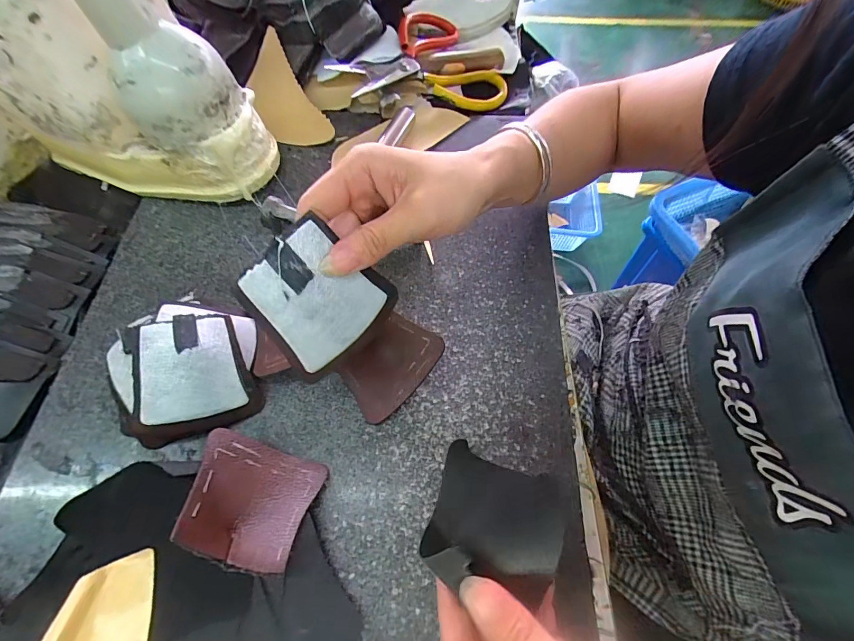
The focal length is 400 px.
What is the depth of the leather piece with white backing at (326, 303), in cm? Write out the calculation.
Edges: (268, 246), (364, 342)
Physical size across the view: about 7.5 cm
Size in the image = sqrt((364 - 268)^2 + (342 - 246)^2) = 136 px
Distance = focal length * physical size / size in the image = 400 * 7.5 / 136 = 22.1 cm
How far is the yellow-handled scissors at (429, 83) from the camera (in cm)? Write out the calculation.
Edges: (340, 70), (508, 90)
Physical size across the view: about 18.1 cm
Size in the image = sqrt((508 - 340)^2 + (90 - 70)^2) = 169 px
Distance = focal length * physical size / size in the image = 400 * 18.1 / 169 = 42.8 cm
